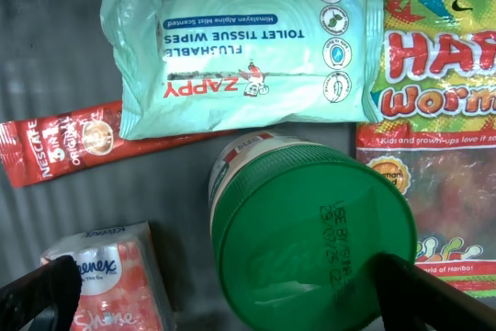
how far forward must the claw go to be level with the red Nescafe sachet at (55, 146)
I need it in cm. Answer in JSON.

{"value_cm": 7.5}

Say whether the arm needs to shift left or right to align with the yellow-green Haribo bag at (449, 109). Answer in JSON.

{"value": "right"}

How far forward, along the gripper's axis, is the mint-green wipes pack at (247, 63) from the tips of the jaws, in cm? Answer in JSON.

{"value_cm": 7.0}

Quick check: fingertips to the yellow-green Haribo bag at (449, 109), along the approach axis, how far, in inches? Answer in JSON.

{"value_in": 2.9}

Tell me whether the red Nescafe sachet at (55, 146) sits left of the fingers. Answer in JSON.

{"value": true}

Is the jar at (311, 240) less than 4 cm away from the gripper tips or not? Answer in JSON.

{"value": true}

